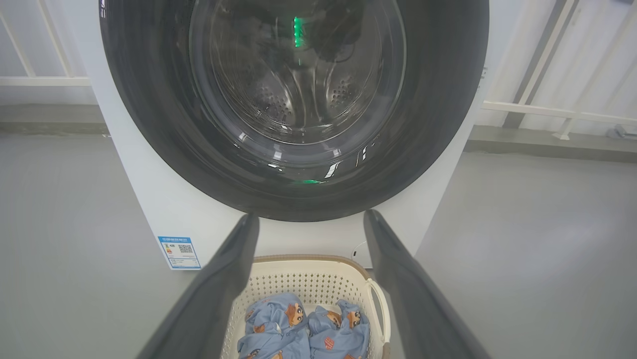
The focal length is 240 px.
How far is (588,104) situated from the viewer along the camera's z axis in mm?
1321

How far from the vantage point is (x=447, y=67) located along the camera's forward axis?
0.31 meters

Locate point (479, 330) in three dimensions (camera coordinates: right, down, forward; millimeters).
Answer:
(342, 292, 511)

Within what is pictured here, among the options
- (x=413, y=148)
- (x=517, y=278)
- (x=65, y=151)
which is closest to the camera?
(x=413, y=148)

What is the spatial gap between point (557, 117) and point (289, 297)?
6.159ft

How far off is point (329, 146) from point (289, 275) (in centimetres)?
27.0

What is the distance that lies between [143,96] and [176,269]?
0.40 metres

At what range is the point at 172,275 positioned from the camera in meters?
0.58

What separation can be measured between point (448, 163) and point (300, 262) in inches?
13.13

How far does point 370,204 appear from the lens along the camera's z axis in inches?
16.75

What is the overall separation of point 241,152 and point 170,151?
10.1 centimetres

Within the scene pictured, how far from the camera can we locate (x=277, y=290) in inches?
20.27

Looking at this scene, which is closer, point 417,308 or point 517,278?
point 417,308

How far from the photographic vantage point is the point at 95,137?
3.723 ft

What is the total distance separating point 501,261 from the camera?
69.0 cm

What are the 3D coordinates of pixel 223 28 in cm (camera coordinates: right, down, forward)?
(-12.6, -21.9, 32.1)

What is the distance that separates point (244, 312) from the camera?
1.634 feet

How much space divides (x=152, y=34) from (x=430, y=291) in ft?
1.27

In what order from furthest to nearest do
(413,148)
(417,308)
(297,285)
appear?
1. (297,285)
2. (413,148)
3. (417,308)

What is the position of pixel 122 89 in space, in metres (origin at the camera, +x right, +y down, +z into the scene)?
(-0.258, -0.136, 0.314)

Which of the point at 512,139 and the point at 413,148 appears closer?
the point at 413,148

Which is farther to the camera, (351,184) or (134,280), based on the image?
(134,280)

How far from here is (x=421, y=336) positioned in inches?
2.40
